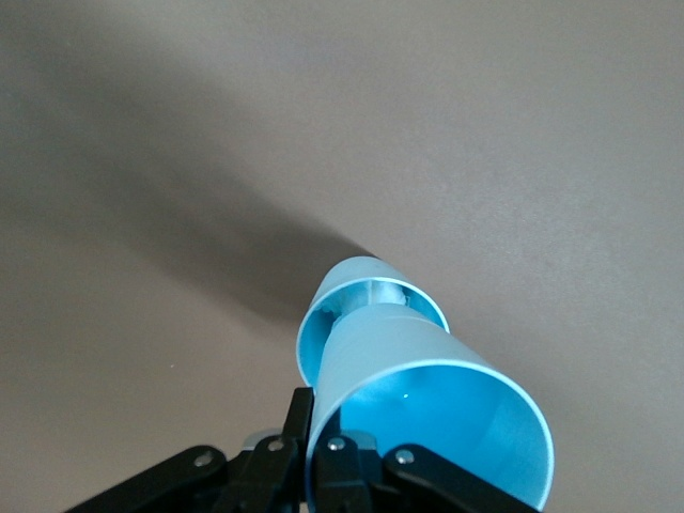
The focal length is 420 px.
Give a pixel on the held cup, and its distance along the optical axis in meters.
(428,410), 0.190m
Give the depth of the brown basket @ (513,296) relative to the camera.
Not in this picture.
